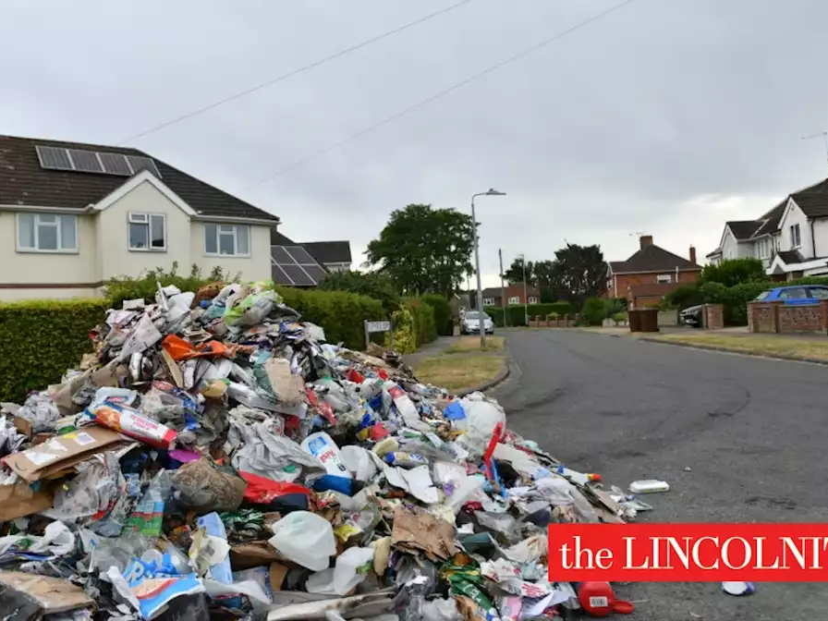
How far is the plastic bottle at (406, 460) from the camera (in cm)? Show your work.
Endpoints: (384, 456), (427, 464)
Actual size ≈ 36.3 cm
Apparent size = √((427 − 384)² + (464 − 456)²) = 44 px
Focal length ≈ 650 px
Depth = focal length × actual size ÷ apparent size = 650 × 36.3 ÷ 44 = 536.2 cm
